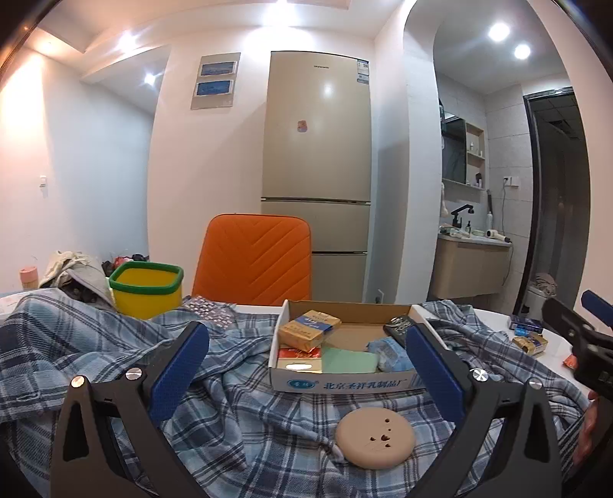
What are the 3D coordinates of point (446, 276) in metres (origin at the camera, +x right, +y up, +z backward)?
(0.904, -0.129, -1.307)

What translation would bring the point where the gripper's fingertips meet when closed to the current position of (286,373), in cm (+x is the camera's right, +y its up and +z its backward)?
(-2.1, -9.7, -10.9)

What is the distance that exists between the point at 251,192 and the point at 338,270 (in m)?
0.80

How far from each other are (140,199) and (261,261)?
3.15m

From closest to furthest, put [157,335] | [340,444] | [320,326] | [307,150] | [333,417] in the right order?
[340,444], [333,417], [157,335], [320,326], [307,150]

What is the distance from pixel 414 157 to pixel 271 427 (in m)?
1.34

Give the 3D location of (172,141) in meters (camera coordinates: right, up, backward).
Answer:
(-0.954, 0.819, -1.348)

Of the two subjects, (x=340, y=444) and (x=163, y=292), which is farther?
(x=163, y=292)

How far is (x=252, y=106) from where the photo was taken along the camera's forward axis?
1.36 meters

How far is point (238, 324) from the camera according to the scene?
1.288 ft

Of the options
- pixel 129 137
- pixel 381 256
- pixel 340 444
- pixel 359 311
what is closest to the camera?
pixel 340 444

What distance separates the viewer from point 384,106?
4.401 ft

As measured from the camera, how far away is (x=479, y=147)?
60.44 inches

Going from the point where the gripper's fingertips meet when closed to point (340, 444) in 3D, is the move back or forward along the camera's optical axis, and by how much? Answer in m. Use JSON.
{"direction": "forward", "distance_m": 0.031}

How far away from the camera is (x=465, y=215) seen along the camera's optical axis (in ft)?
5.38

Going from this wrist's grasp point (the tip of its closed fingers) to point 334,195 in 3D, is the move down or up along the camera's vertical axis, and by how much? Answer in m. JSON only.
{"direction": "up", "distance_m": 0.312}

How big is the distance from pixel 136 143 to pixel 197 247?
2.38 meters

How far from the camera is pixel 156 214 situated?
57.19 inches

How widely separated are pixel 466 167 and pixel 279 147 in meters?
1.63

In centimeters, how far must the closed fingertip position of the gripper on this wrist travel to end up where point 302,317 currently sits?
22.5

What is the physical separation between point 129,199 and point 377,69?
3.27m

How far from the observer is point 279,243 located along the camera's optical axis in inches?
26.48

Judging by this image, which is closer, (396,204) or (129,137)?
(396,204)

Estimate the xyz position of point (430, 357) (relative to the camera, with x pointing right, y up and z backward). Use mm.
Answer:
(51, -41, -79)

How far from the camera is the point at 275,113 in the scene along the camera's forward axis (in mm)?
944

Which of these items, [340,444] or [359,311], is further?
[359,311]

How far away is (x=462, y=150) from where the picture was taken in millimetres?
1492
